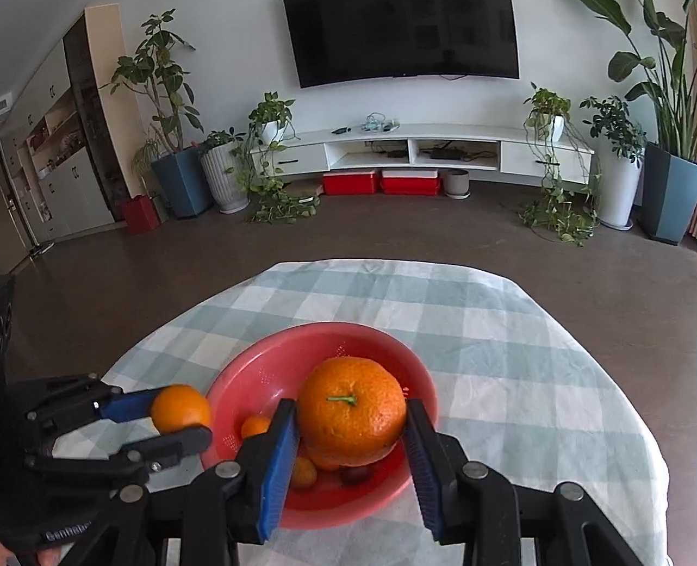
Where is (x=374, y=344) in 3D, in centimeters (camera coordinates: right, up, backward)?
(2.4, -5.6, -30.0)

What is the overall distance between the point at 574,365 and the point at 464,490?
321 millimetres

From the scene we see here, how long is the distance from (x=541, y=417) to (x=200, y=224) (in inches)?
96.01

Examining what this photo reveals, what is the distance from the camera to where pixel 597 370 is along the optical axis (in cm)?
28.2

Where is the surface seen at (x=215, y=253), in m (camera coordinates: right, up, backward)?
(-0.767, 0.186, -1.816)

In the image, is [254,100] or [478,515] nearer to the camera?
[478,515]

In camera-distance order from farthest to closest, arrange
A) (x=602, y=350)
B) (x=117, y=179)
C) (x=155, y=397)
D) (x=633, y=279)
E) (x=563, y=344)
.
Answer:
(x=117, y=179), (x=633, y=279), (x=602, y=350), (x=563, y=344), (x=155, y=397)

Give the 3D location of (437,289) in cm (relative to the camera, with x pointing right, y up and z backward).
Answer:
(12.0, -0.7, -43.7)

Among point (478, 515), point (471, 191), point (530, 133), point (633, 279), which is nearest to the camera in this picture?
point (478, 515)

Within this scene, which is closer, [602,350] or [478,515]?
[478,515]

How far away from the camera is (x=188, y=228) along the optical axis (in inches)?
88.31

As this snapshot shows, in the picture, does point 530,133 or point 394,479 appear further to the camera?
point 530,133

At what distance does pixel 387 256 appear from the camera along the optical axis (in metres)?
1.469

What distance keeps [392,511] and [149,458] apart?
0.600 ft

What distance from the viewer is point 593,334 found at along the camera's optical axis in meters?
0.928

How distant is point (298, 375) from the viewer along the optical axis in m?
0.325

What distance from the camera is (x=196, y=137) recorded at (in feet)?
7.486

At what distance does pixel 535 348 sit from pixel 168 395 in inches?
13.96

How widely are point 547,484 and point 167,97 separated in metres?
2.940

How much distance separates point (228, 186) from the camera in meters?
2.155

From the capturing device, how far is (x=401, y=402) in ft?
0.337

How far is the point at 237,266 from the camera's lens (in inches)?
64.39

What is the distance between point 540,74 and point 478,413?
2.054 m
